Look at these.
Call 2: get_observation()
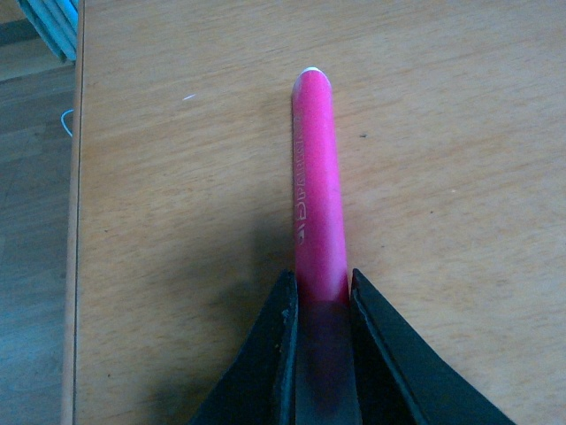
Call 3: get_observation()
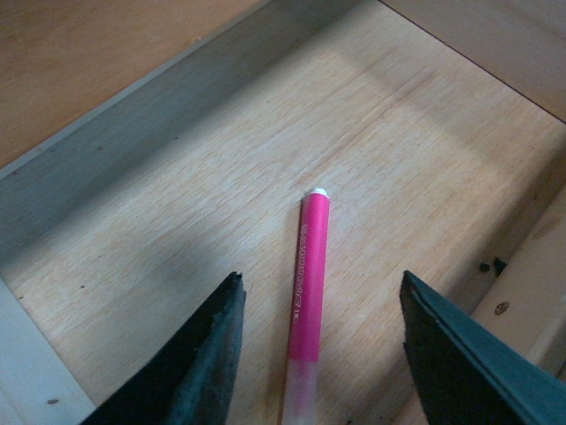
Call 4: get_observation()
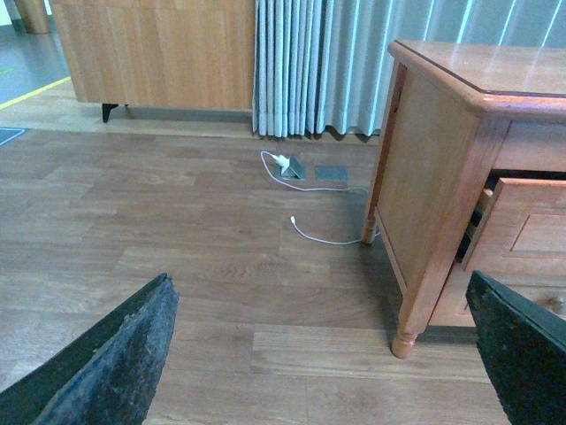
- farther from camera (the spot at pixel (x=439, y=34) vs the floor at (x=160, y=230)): the spot at pixel (x=439, y=34)
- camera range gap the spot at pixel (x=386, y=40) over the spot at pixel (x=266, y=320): 67.0 cm
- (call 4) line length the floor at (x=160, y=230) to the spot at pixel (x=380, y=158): 64.3 cm
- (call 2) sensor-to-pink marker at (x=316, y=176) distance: 11.5 cm
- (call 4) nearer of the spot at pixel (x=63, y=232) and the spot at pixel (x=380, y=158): the spot at pixel (x=380, y=158)
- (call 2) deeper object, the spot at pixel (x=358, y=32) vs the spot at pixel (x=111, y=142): the spot at pixel (x=358, y=32)
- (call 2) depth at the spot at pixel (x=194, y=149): 14.4 cm
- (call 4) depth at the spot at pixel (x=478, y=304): 9.5 cm
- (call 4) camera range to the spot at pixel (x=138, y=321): 7.9 cm
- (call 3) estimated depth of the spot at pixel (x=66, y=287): 19.7 cm
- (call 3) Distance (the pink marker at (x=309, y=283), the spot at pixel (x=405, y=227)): 7.3 cm
